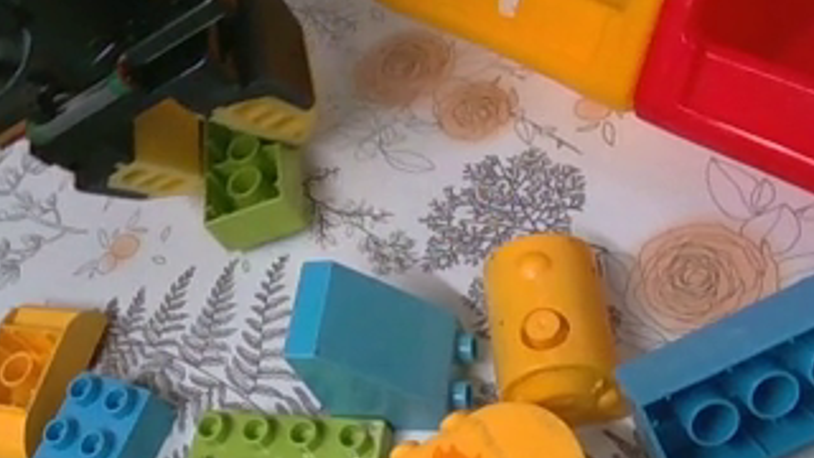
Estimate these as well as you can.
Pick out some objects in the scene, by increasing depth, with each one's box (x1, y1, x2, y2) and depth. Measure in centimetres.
1. orange toy block: [486, 234, 628, 425], 26.5 cm
2. blue toy brick: [285, 262, 476, 430], 28.1 cm

